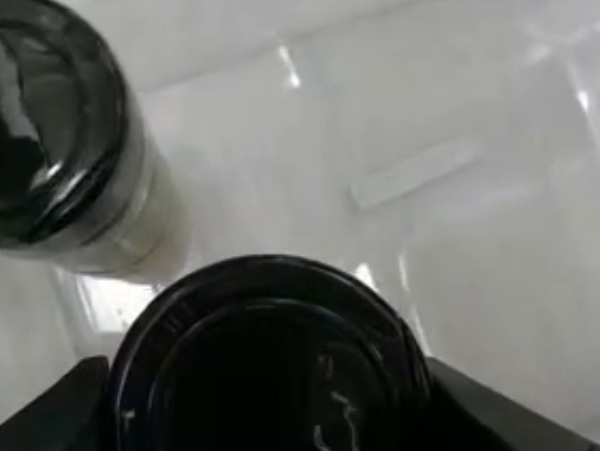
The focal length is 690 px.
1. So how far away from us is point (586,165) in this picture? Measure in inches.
9 in
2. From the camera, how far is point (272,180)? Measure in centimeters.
23 cm
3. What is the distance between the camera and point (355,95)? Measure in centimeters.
23 cm
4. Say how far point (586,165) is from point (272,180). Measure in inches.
4 in
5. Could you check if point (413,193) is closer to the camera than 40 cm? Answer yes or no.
yes
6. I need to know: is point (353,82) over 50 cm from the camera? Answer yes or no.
no
